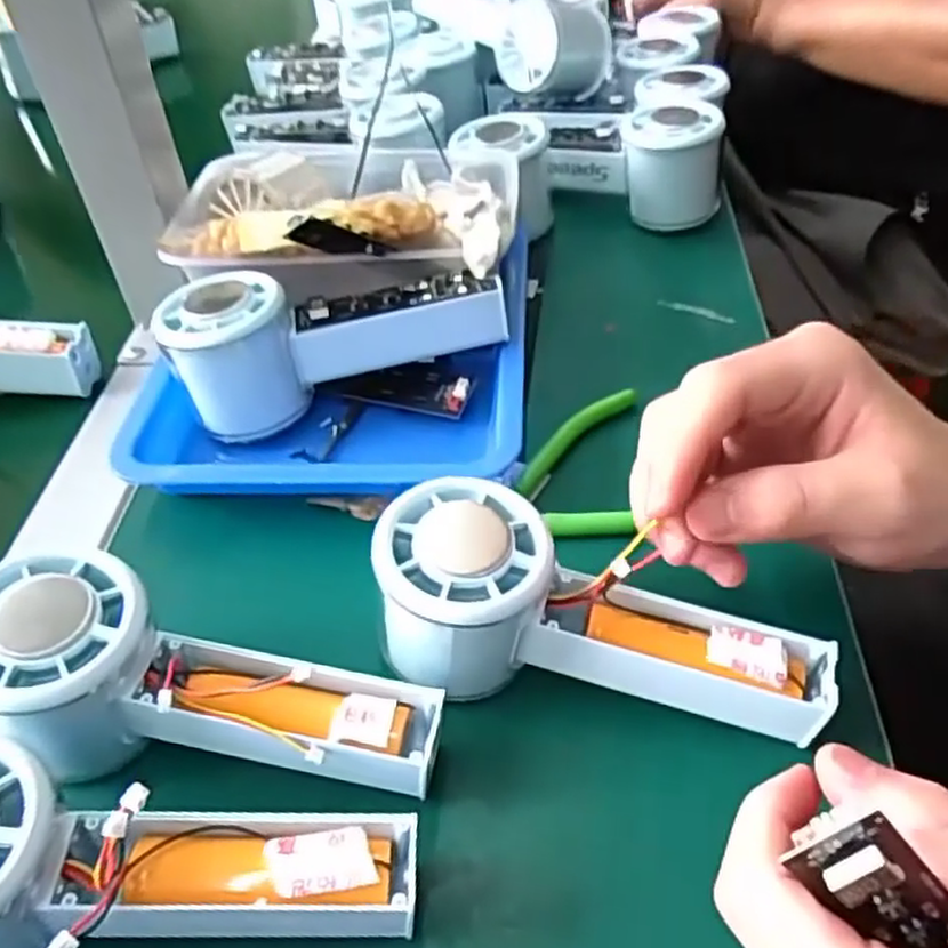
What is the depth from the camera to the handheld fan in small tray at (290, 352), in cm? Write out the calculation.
Edges: (191, 401), (498, 276)
Real size across the line of sight ≈ 15.3 cm
Apparent size = √((498 − 191)² + (401 − 276)²) = 331 px
Focal length ≈ 830 px
Distance = focal length × real size / apparent size = 830 × 15.3 / 331 = 38.4 cm
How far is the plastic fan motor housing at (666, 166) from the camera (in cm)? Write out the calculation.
Edges: (674, 100), (673, 232)
Real size across the line of sight ≈ 8.0 cm
Apparent size = √((674 − 673)² + (232 − 100)²) = 132 px
Distance = focal length × real size / apparent size = 830 × 8.0 / 132 = 50.3 cm
